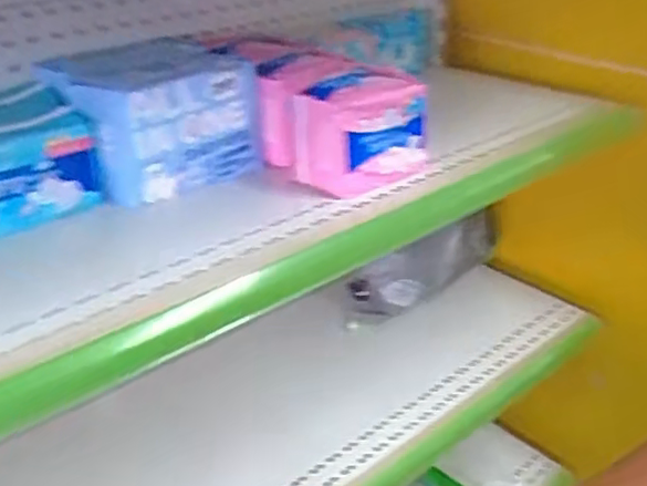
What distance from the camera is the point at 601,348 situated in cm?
125.2

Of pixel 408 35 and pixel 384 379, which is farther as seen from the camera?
pixel 384 379

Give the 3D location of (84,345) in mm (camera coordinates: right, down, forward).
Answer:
(-160, 69, 479)

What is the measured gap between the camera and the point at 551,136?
0.784 metres

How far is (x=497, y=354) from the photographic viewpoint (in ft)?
3.063

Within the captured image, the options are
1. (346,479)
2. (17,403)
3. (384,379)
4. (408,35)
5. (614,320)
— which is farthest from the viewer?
(614,320)

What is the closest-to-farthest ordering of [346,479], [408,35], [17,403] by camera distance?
[17,403], [346,479], [408,35]

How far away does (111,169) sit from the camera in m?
0.649

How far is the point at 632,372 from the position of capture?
1.279 meters

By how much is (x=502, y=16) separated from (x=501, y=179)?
29.9cm

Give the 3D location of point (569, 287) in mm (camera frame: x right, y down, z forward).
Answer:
(426, 77, 1192)

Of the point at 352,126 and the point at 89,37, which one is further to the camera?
the point at 89,37

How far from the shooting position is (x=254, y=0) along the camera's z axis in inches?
33.15

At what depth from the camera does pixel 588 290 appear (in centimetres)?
121.2

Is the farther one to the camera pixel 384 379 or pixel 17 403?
pixel 384 379

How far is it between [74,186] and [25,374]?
0.729ft

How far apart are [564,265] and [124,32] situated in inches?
31.24

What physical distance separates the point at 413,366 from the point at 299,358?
0.173m

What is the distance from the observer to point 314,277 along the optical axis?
57.4 cm

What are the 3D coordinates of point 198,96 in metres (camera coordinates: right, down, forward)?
(-0.114, -0.134, 0.645)

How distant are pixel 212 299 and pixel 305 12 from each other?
1.731ft

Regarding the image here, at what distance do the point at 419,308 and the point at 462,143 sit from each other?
32.9 centimetres

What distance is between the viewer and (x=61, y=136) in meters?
0.613
